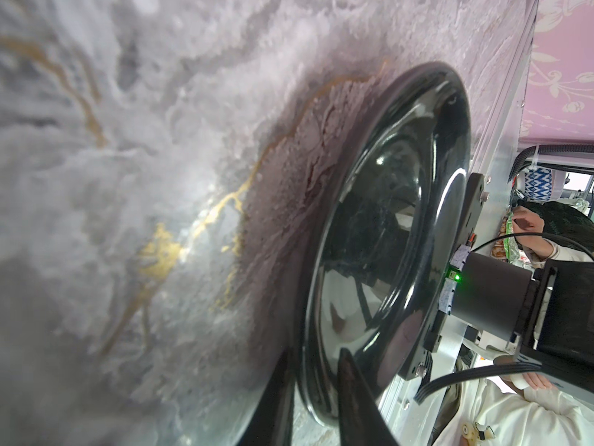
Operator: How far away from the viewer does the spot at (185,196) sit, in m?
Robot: ~0.056 meters
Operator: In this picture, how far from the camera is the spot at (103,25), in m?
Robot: ~0.041 meters
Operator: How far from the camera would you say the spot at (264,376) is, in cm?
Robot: ~9.1 centimeters
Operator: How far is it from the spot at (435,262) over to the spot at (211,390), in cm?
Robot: ~14.9 centimeters
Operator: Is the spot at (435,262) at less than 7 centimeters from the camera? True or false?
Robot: False
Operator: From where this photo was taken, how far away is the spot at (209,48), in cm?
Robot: ~5.2 centimeters
